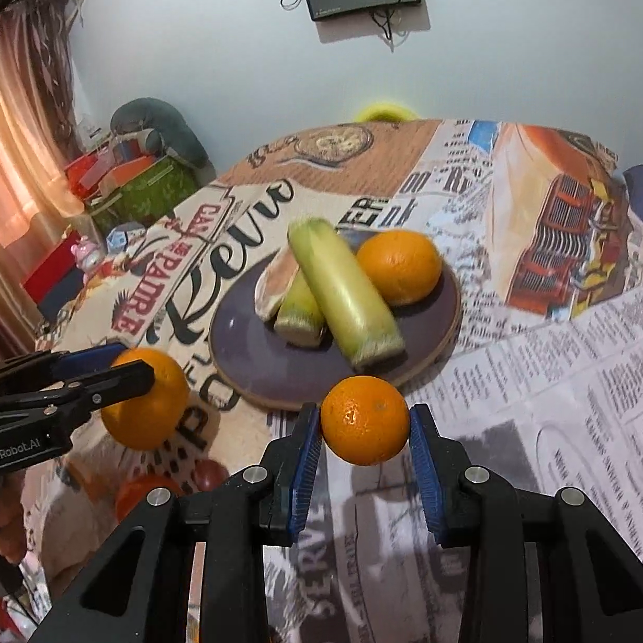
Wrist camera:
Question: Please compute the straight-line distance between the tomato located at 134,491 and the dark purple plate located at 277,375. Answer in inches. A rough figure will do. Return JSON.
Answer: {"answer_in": 5}

